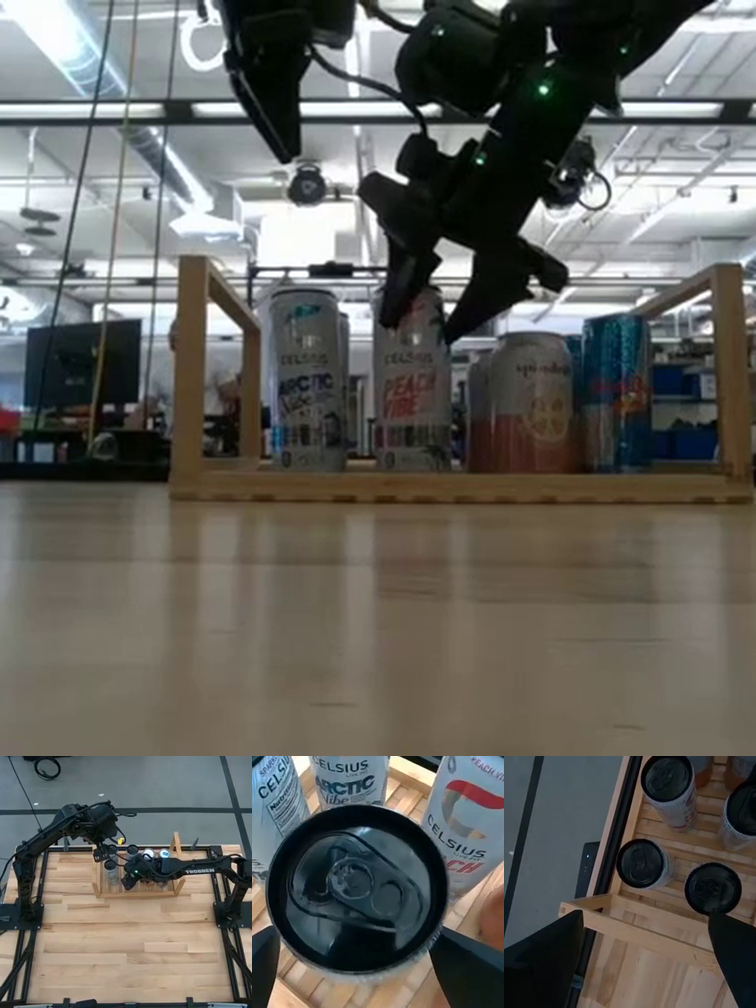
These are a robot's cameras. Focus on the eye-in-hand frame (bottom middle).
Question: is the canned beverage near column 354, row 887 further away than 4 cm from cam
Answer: Yes.

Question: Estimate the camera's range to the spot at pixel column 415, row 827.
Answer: Approximately 9.1 cm.

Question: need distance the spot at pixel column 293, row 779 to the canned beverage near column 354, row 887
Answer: Approximately 7.4 cm.

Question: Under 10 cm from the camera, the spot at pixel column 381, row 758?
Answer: No.

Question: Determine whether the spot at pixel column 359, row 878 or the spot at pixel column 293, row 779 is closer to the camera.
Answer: The spot at pixel column 359, row 878.

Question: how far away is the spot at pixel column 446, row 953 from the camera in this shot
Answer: Approximately 9.7 cm.

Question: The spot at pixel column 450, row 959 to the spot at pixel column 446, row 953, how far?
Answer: Approximately 0.3 cm.

